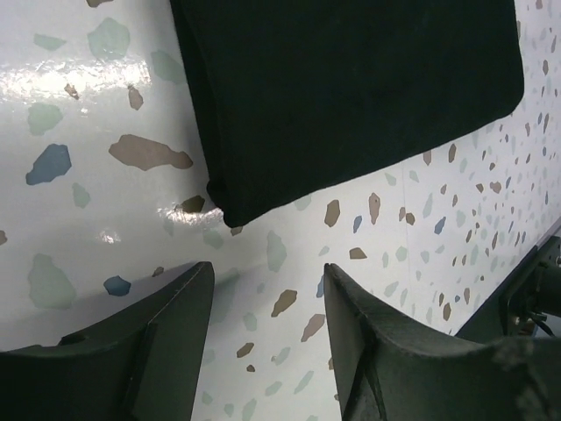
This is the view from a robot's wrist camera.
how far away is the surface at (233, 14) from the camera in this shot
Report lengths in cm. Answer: 13.1 cm
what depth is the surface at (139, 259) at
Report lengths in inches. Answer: 5.2 in
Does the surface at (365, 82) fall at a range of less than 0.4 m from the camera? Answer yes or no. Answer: Yes
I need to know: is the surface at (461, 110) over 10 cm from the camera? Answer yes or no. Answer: Yes
